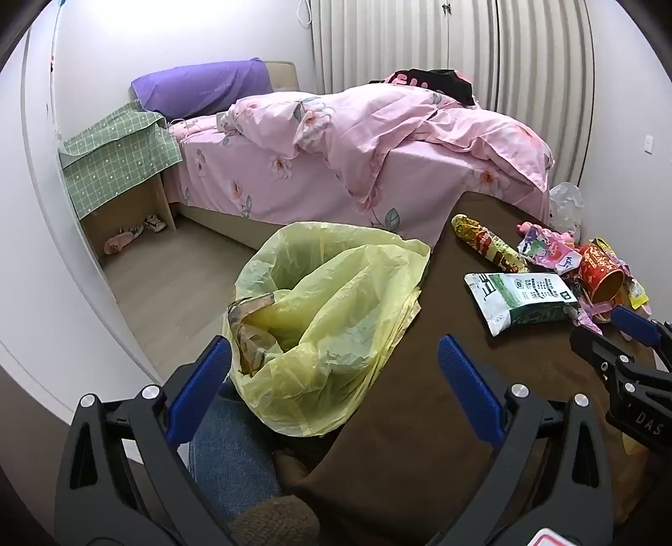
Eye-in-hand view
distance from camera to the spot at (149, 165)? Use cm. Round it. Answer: 106 cm.
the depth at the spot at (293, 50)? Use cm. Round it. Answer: 191 cm.
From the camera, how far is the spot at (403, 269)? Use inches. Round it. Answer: 11 in.
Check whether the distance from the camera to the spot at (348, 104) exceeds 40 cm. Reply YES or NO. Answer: YES.
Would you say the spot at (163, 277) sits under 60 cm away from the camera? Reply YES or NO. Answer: NO.
